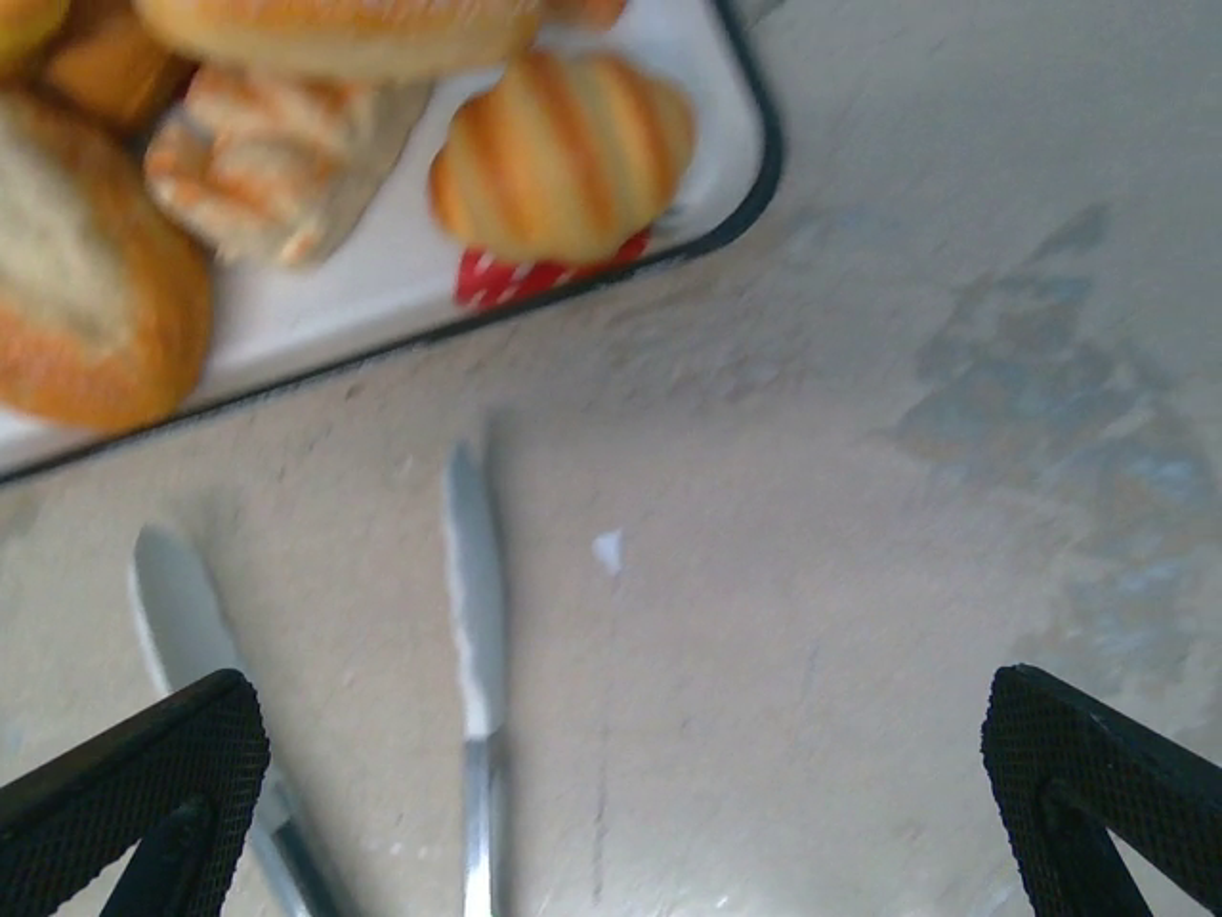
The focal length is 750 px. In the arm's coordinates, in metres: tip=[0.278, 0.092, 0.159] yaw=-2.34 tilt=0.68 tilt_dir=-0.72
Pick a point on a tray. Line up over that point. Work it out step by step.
Tray: pixel (401, 287)
Spot straight below the gripper: (646, 642)
Offset right in the picture ≈ -0.086 m
Offset up in the picture ≈ 0.125 m
Picture right, in the arm's axes = (cos(yaw), sin(yaw)) = (cos(-2.34), sin(-2.34)) = (-0.696, -0.718)
Picture up, in the arm's axes = (-sin(yaw), cos(yaw)) = (0.718, -0.696)
Move = offset right × picture right + offset up × picture up = -0.086 × (-0.696, -0.718) + 0.125 × (0.718, -0.696) = (0.150, -0.025) m
Target = tip + move = (0.278, 0.092) + (0.150, -0.025) = (0.428, 0.067) m
Length of the move = √(0.150² + (-0.025)²) = 0.152 m
Lined up already (within 0.02 m)? 0.152 ≥ 0.02, so no
